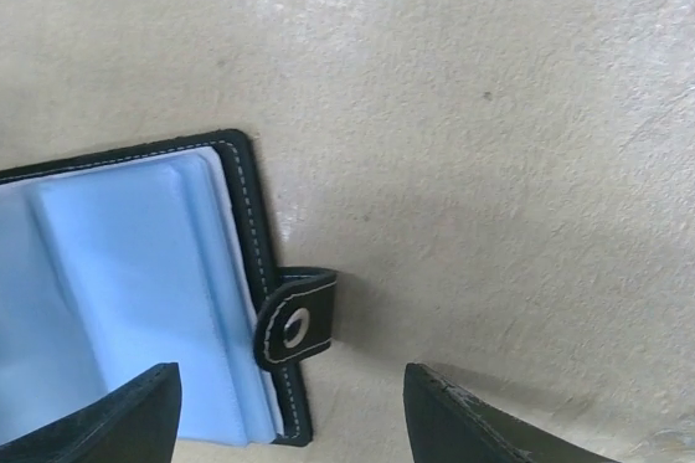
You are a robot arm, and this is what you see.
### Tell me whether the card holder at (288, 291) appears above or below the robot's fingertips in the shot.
above

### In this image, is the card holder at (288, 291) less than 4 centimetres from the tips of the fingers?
yes

